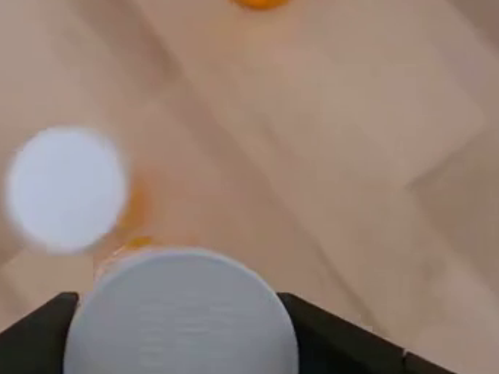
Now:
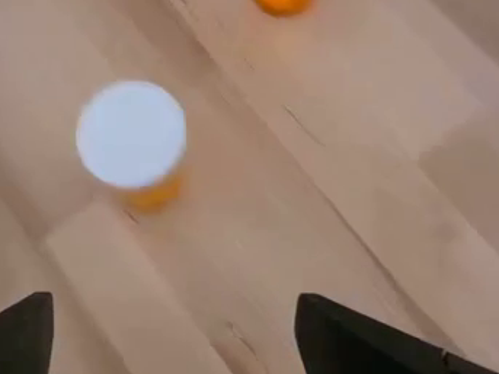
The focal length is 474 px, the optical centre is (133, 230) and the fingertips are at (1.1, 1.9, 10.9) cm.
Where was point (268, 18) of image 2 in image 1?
[242, 11]
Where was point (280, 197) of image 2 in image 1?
[251, 225]
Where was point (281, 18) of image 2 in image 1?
[257, 11]
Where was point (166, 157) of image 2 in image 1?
[106, 218]
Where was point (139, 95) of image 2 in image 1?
[75, 145]
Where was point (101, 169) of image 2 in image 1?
[35, 232]
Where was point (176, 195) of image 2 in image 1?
[141, 222]
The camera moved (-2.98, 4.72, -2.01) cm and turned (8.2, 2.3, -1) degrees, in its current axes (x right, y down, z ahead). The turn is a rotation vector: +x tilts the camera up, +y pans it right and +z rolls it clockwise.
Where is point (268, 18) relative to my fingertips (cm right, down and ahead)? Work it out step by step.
Match in image 1: (242, 11)
Lens distortion: small
With the camera's turn undone = (242, 11) rotated by (-8.2, -2.3, 1) degrees = (220, 92)
Disparity in y = 92 - 18 = 74 px
Pixels from centre = 92 - 230 = -138 px
Depth = (focal length · move down - pixels from centre · move ahead) / disparity = (474 · 4.72 - (-138) · (-2.01)) / 74 = (2237.28 - 277.38) / 74 = 1959.9 / 74 = 26.5 cm
Right of the camera ≈ 7.6 cm
Down from the camera ≈ -12.0 cm
Offset = (right, down, depth) - fingertips = (7.6, -12.0, 26.5) - (1.1, 1.9, 10.9) = (6.5, -13.9, 15.6) cm
Would closing now pinch that exact spot? no
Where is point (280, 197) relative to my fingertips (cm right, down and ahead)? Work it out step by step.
Match in image 1: (251, 225)
Lens distortion: small
With the camera's turn undone = (251, 225) rotated by (-8.2, -2.3, 1) degrees = (231, 295)
Disparity in y = 295 - 197 = 98 px
Pixels from centre = 295 - 230 = 65 px
Depth = (focal length · move down - pixels from centre · move ahead) / disparity = (474 · 4.72 - 65 · (-2.01)) / 98 = (2237.28 - (-130.65)) / 98 = 2367.93 / 98 = 24.2 cm
Right of the camera = (x - centre x) · depth / focal length = (280 - 133) · 24.2 / 474 = 7.5 cm
Down from the camera = (y - centre y) · depth / focal length = (197 - 230) · 24.2 / 474 = -1.7 cm
Offset = (right, down, depth) - fingertips = (7.5, -1.7, 24.2) - (1.1, 1.9, 10.9) = (6.4, -3.6, 13.3) cm
Would closing now pinch that exact spot? no
